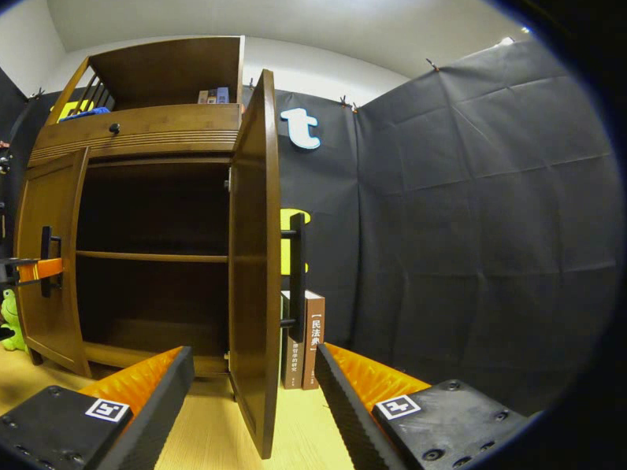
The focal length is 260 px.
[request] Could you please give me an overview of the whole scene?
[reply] A brown wooden cabinet stands on a light wooden surface, with its doors swung open and its main compartment looking empty. Dark cloth hangs behind it and along the right side, with a light-coloured letter 't' on the back wall and books standing beside the cabinet. The black and orange fingers of a gripper reach in from the bottom, and part of another gripper is by the left door's handle.
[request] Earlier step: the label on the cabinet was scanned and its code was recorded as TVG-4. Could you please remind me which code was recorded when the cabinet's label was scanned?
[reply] The recorded code was TVG-4.
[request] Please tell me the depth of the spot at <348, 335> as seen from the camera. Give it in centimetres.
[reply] 121.6 centimeters
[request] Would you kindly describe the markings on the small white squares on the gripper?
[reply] They have blocky black-and-white patterns, like printed square tags.
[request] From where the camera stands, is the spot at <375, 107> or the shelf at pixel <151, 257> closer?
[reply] the shelf at pixel <151, 257>
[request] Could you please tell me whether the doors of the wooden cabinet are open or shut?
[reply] They are open.
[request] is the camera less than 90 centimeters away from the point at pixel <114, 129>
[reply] yes
